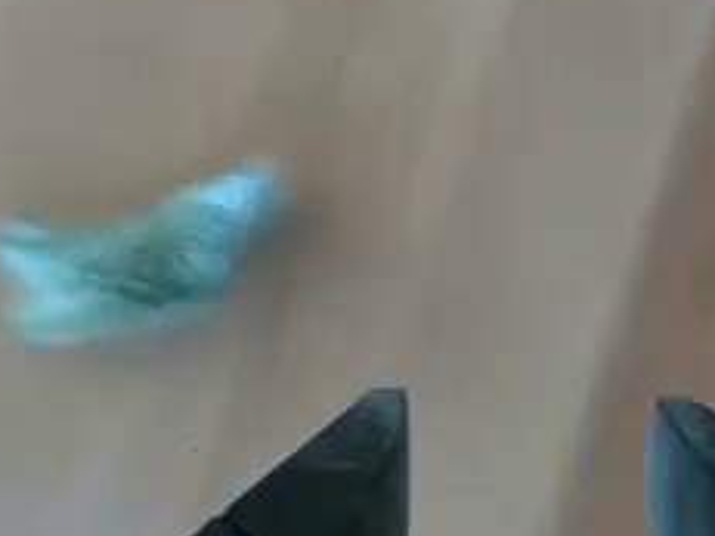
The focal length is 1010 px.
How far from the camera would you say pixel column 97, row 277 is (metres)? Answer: ~0.190 m
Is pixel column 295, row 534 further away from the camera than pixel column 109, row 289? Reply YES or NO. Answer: NO
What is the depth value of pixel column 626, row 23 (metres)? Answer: ~0.208 m
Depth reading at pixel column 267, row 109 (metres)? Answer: ~0.202 m
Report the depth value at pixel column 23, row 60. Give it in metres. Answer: ~0.197 m
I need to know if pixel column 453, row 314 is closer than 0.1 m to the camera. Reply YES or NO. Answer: NO
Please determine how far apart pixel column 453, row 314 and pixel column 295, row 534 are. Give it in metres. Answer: ~0.136 m
